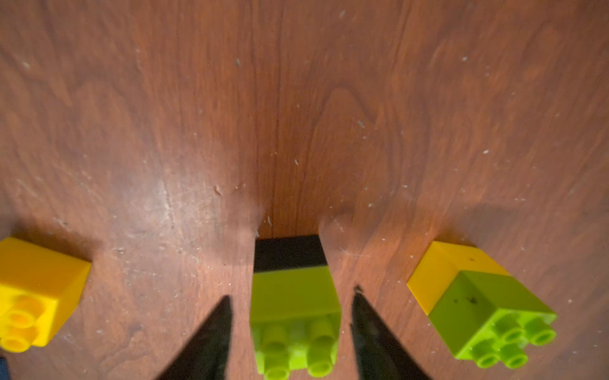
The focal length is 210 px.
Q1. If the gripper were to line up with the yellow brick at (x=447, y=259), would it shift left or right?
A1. right

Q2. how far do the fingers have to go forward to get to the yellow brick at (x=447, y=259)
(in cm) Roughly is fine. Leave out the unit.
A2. 2

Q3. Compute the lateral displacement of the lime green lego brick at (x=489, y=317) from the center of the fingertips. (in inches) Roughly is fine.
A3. right: 3

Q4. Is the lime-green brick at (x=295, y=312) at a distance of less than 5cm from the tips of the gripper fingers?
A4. Yes

